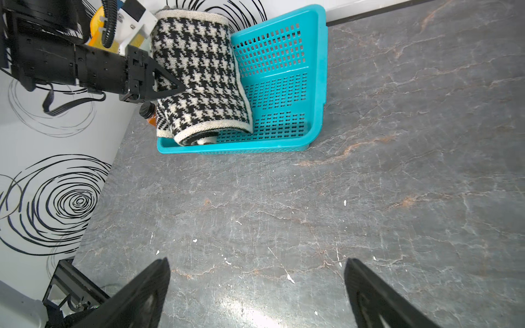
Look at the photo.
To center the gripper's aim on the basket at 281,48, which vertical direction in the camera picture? up
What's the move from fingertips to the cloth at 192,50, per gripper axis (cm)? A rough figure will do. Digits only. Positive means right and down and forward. (-13, -11, 36)
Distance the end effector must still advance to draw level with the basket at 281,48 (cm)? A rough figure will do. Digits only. 41
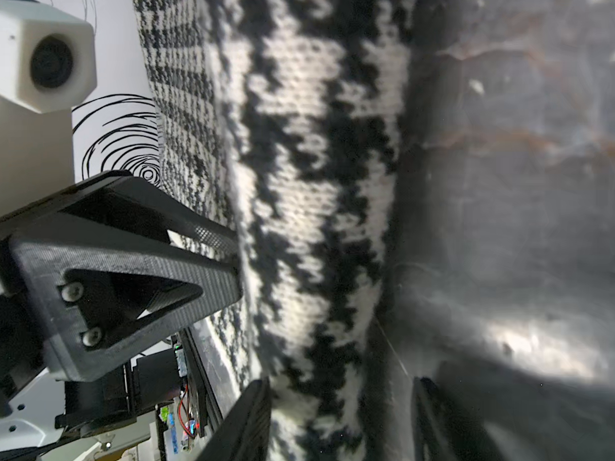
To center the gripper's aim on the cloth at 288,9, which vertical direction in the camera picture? up
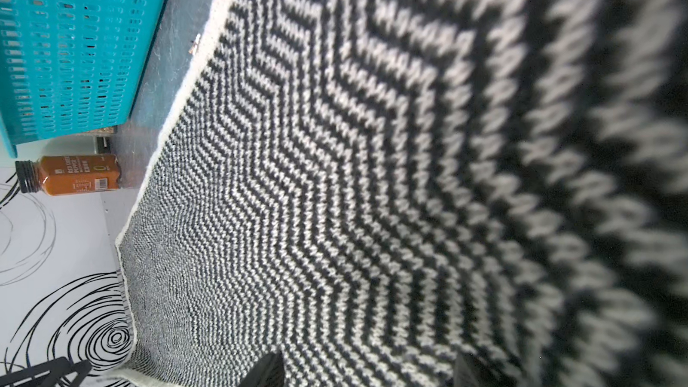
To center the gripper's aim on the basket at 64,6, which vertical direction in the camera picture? up
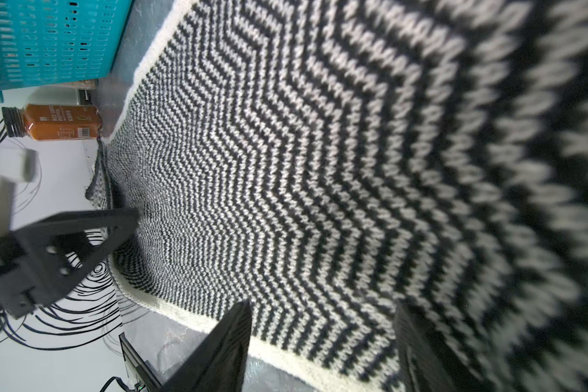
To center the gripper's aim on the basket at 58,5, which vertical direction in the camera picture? up
